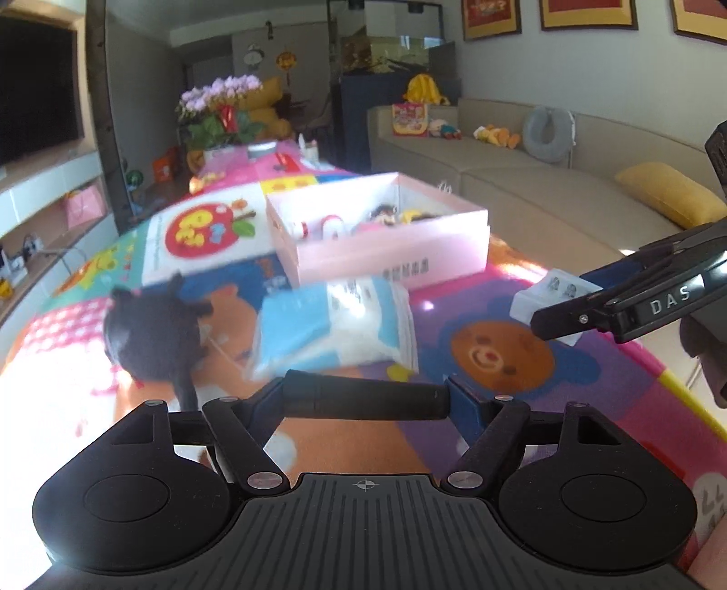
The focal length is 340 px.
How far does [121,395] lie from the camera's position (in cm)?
21.9

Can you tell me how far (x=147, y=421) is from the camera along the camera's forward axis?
0.248ft

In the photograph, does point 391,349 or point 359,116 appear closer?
point 391,349

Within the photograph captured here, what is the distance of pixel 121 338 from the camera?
0.656ft

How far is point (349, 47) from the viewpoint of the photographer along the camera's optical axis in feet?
7.04

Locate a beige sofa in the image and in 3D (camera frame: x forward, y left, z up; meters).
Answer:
[522, 190], at (0.988, -0.519, 0.356)

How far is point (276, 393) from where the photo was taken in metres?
0.13

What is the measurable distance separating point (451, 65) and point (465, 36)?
305 millimetres

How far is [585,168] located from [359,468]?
5.293 ft

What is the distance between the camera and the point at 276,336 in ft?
0.73

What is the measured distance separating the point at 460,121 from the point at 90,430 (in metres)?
2.52

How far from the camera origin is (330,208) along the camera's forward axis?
17.76 inches

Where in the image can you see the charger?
[551,295]

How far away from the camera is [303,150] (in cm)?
137.7

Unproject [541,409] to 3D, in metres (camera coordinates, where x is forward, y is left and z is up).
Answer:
(0.195, -0.118, -0.073)

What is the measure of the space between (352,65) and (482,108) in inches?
43.91

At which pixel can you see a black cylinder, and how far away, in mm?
(364, 401), 139 mm

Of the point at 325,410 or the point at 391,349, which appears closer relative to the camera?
the point at 325,410

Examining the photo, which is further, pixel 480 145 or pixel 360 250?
pixel 480 145

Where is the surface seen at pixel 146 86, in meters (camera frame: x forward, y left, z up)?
(2.956, 2.705, 2.657)
